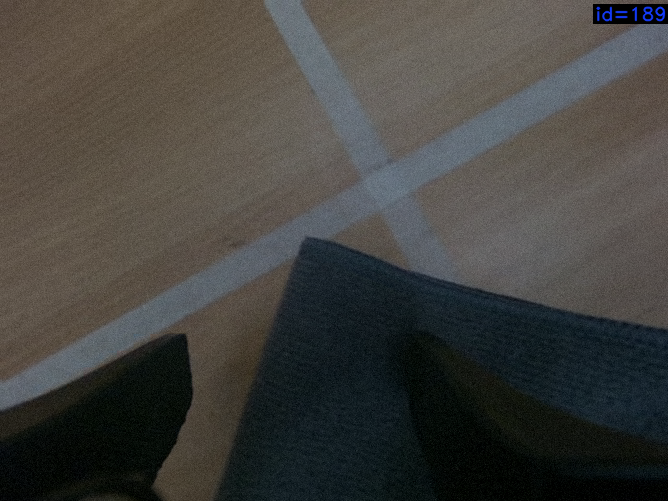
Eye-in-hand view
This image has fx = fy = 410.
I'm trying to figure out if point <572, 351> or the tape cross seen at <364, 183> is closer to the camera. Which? point <572, 351>
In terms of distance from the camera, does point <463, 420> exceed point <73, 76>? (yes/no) No
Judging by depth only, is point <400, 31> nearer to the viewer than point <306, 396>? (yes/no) No
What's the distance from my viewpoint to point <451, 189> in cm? 13.3
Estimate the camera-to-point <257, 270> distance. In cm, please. 14.0
